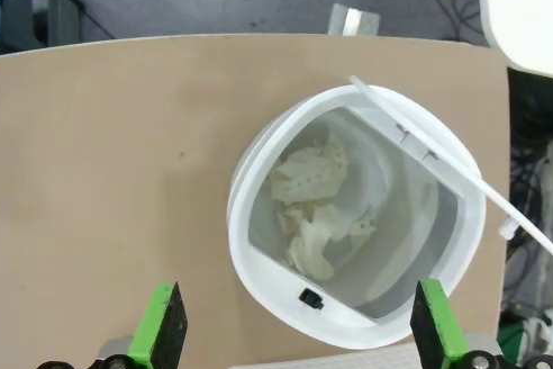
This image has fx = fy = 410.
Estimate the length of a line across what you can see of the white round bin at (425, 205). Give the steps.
True size ≈ 12.6 cm
Opposite edges: (263, 304), (443, 124)
Size in pixels = √((443 − 263)² + (304 − 124)²) = 255 px
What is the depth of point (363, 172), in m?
0.335
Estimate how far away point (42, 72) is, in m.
0.284
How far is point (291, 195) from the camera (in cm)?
30.6
